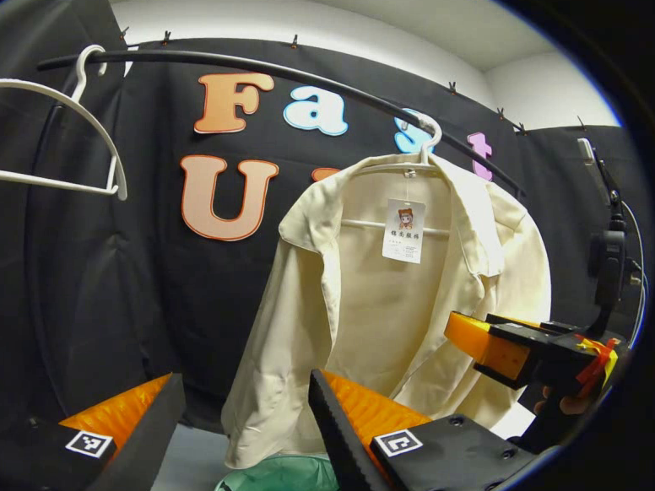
Operator: Please report the distance between the lens and the spot at (363, 415).
(A) 0.161 m
(B) 0.093 m
Robot: (B) 0.093 m
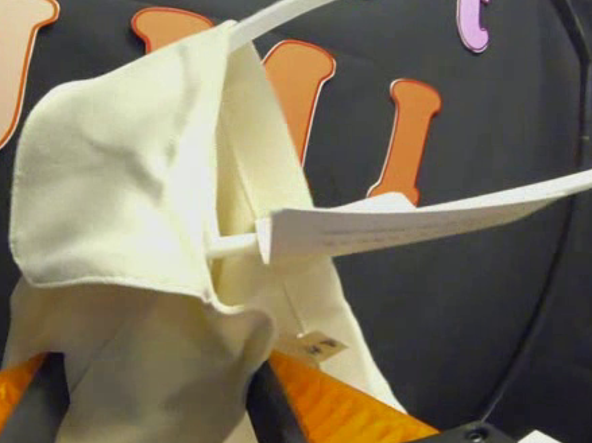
Operator: Please report the distance between the lens and the spot at (188, 352).
(A) 0.130 m
(B) 0.266 m
Robot: (A) 0.130 m
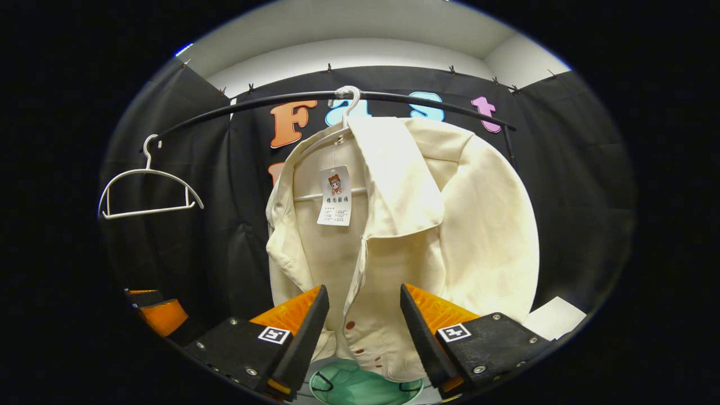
Operator: Please report the distance between the lens and the spot at (233, 265).
(A) 0.566 m
(B) 0.395 m
(C) 0.276 m
(D) 0.811 m
Robot: (D) 0.811 m
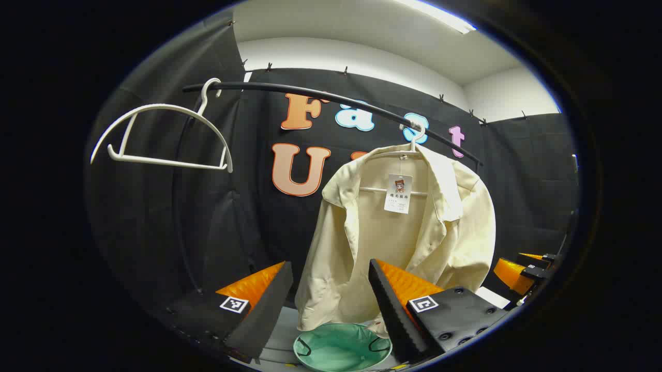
Operator: Please report the distance between the lens and the paper tag at (400, 194).
(A) 0.578 m
(B) 0.317 m
Robot: (B) 0.317 m
